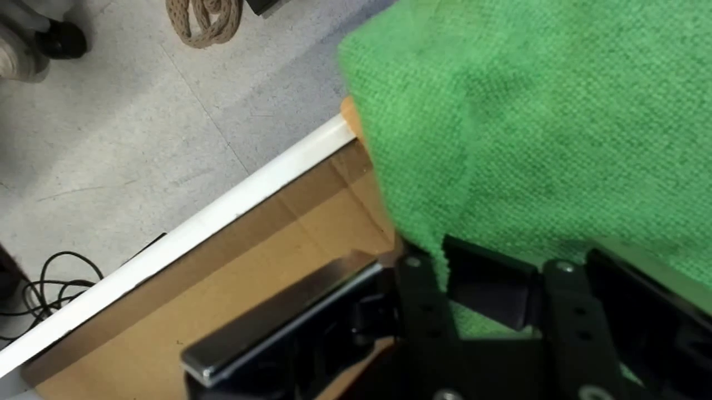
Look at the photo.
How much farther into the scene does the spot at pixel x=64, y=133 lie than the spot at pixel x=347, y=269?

Something like 0.742m.

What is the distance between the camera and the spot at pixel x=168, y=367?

Around 0.309m.

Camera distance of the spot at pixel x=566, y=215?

It's 0.148m away.

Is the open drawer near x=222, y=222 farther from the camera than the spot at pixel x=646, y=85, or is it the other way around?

Probably the open drawer near x=222, y=222.

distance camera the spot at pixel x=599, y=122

It's 0.140m away.

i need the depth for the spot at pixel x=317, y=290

It's roughly 0.110m from the lens.

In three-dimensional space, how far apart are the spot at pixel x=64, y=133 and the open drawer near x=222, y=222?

Estimated: 0.857m.

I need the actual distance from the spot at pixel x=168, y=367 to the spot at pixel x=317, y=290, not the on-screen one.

About 0.260m, straight-line.

